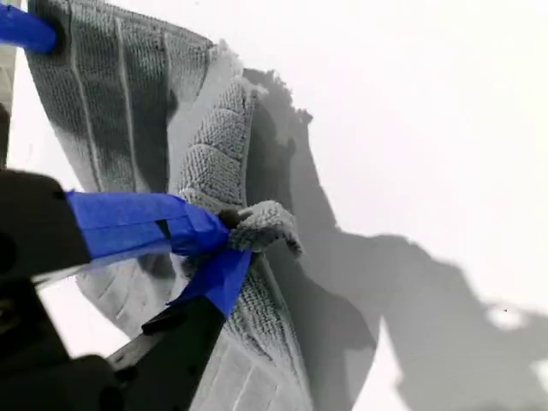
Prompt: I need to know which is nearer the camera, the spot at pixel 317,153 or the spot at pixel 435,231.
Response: spot at pixel 435,231

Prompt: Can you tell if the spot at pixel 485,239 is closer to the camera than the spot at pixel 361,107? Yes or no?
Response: yes

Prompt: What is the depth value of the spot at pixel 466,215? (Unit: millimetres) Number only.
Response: 139

